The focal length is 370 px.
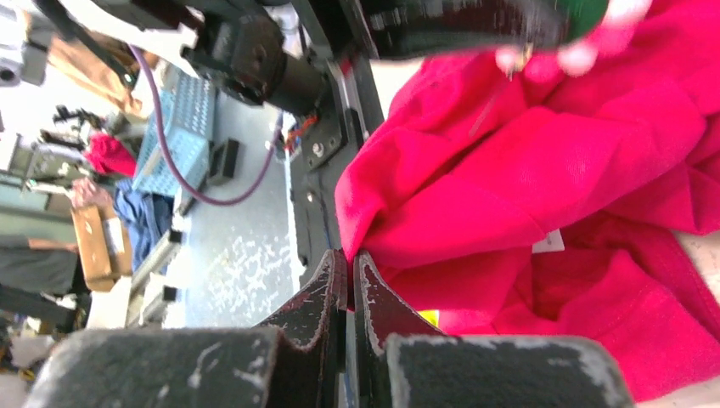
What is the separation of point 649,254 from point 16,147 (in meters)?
3.891

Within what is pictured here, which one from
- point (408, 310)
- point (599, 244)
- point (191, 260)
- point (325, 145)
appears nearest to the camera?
point (408, 310)

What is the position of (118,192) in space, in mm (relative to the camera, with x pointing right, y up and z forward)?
(-764, 44, 1149)

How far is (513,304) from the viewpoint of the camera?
0.629ft

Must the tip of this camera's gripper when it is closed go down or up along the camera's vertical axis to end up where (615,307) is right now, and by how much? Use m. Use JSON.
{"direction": "down", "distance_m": 0.026}

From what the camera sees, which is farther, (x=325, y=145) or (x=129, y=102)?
(x=129, y=102)

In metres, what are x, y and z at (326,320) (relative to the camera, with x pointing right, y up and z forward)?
(-0.007, -0.024, 0.079)

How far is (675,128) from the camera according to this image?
15.3cm

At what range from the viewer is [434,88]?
174mm

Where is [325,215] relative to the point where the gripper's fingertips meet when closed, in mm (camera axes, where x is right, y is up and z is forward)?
(-32, 11, 238)

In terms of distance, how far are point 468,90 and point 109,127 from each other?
10.363 ft

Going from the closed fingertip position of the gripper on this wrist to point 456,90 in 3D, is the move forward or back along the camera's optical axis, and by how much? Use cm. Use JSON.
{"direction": "forward", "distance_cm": 2.0}

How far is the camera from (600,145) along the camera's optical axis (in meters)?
0.146

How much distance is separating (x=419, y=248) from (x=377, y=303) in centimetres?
6.0

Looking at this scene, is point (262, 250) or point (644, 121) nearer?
point (644, 121)

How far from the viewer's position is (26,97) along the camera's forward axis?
2.857 metres

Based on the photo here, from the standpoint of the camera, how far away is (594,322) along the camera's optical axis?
0.172 m

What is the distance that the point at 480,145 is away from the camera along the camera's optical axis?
16.9 cm

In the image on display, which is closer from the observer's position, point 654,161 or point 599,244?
point 654,161

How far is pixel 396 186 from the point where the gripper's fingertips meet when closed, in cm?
3.5

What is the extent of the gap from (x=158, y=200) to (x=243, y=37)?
0.906 metres

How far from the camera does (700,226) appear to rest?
6.13 inches

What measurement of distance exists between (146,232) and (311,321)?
1209 mm

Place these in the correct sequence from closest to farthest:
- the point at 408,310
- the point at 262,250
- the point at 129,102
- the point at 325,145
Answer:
the point at 408,310 → the point at 325,145 → the point at 262,250 → the point at 129,102

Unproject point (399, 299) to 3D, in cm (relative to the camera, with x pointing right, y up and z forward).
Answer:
(1.0, -2.3, 9.3)

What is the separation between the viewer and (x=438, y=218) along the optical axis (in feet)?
0.483

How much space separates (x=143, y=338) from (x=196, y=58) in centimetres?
37.4
